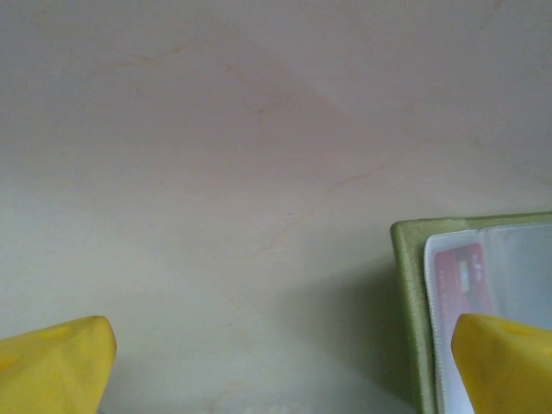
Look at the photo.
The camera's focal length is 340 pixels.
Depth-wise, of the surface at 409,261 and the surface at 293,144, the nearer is the surface at 409,261.
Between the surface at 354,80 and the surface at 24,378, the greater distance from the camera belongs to the surface at 354,80.
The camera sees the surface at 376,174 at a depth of 15.3 cm.
